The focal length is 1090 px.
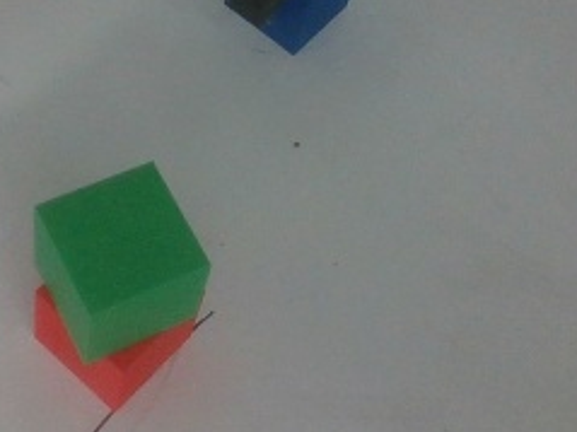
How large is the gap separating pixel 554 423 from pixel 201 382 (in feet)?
0.538

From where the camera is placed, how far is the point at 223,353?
51.3 cm

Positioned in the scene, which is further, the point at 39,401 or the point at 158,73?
the point at 158,73

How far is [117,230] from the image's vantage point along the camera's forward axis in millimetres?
411

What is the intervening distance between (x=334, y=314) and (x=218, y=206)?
0.080m

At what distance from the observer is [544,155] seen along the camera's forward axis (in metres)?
0.600

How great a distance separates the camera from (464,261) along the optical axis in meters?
0.558

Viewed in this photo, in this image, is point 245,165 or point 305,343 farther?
point 245,165

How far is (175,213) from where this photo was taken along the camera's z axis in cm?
41.9

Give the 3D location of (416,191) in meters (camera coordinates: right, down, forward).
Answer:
(0.067, -0.013, 0.576)

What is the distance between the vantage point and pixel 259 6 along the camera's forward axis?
0.589 meters

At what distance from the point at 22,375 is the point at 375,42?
0.275m

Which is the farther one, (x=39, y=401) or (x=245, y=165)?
(x=245, y=165)

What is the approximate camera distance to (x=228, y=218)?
55.1 cm

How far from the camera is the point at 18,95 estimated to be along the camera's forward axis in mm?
571

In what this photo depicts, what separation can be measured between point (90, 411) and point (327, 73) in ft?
0.762

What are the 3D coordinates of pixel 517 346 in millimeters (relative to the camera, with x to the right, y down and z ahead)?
(110, 62, 539)

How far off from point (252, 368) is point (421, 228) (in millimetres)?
119

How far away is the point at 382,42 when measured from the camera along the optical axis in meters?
0.626

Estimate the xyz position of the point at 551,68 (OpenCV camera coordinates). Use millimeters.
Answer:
(151, -85, 633)

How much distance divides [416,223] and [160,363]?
0.509ft
